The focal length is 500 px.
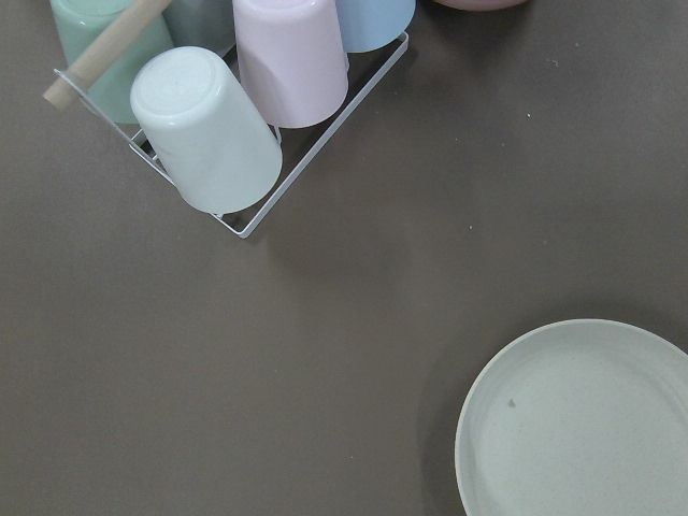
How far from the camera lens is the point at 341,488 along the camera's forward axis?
1.236 feet

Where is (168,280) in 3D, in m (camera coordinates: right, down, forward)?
(-0.147, 0.016, 0.417)

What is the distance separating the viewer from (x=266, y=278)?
412 millimetres

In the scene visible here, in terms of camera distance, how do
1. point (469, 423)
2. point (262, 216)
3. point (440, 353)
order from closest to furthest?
point (469, 423) → point (440, 353) → point (262, 216)

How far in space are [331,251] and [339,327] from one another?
0.063 m

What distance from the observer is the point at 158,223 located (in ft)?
1.401

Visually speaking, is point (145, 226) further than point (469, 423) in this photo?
Yes

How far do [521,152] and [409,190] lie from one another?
0.100m

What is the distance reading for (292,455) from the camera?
0.383m

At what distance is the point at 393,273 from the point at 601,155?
199 mm

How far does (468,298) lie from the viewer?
39.8 cm

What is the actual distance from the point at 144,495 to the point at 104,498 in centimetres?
3.2

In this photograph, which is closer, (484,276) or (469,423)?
(469,423)

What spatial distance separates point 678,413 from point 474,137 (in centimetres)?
26.2

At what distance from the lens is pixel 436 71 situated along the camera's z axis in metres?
0.438

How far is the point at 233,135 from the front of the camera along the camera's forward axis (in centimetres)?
28.8

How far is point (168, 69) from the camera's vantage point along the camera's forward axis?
0.895ft

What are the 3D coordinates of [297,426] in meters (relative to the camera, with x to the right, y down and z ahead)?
(-0.037, 0.128, 0.387)

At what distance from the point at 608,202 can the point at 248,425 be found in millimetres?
339

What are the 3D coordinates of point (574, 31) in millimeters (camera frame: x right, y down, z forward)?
(201, -201, 437)

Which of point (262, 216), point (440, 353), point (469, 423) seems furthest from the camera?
point (262, 216)

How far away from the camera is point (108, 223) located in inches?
16.92
